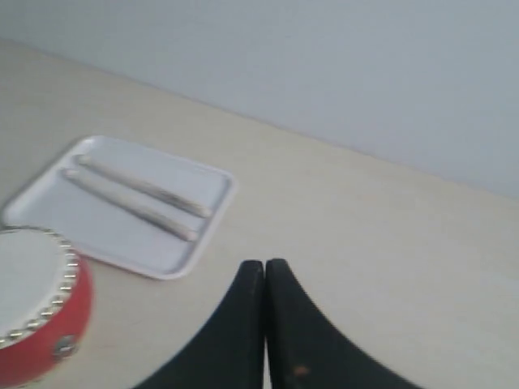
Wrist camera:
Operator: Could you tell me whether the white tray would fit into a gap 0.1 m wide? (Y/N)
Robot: N
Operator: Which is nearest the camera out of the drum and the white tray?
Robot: the drum
